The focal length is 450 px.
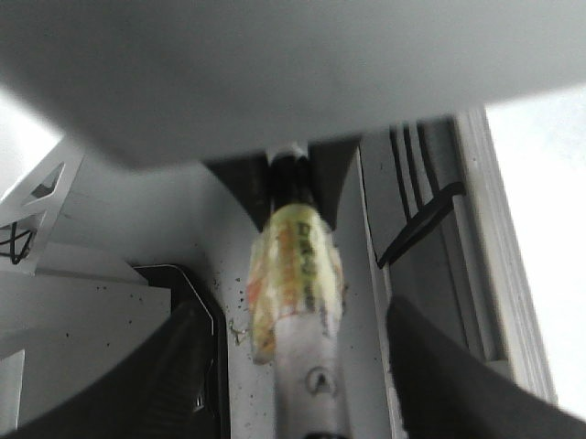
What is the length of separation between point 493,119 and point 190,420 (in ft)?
0.86

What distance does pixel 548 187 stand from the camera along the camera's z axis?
0.831ft

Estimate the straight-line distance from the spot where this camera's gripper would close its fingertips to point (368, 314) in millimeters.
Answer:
975

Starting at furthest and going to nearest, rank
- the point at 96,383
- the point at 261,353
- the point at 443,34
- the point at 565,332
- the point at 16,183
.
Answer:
1. the point at 16,183
2. the point at 565,332
3. the point at 261,353
4. the point at 96,383
5. the point at 443,34

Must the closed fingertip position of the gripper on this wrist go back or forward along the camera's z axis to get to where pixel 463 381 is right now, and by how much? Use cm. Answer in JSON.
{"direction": "back", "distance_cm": 4.2}

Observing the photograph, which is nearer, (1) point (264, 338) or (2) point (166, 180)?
(1) point (264, 338)

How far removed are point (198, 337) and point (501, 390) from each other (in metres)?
0.06

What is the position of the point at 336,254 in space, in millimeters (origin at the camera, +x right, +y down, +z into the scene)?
(11, 13, 127)

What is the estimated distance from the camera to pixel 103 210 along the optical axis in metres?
1.14

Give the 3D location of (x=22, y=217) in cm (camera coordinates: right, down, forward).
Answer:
(-26.7, 0.7, 44.1)

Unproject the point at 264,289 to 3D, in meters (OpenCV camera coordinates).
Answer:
(-0.009, 0.021, 0.118)

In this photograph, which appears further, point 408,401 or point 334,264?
point 334,264

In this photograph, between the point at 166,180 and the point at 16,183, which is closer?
the point at 16,183

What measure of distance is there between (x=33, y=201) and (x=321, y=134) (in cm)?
45.8

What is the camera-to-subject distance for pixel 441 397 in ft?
0.25

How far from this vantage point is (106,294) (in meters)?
0.64

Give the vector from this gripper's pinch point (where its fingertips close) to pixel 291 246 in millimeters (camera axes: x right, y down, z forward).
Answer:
(-2, -22, 2)

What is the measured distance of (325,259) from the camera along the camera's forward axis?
4.61 inches

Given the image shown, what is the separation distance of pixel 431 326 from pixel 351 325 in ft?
3.23

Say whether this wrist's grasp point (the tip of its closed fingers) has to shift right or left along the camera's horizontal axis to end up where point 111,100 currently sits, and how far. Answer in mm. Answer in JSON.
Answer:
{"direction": "left", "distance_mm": 17}

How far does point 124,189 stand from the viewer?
116.8 cm

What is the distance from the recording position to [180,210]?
45.24 inches

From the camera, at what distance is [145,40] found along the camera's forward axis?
34 millimetres

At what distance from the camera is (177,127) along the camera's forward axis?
52 mm

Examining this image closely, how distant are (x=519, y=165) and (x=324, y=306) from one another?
0.699 ft

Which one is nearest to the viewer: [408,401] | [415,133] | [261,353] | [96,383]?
[96,383]

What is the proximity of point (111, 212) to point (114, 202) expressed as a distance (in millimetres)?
28
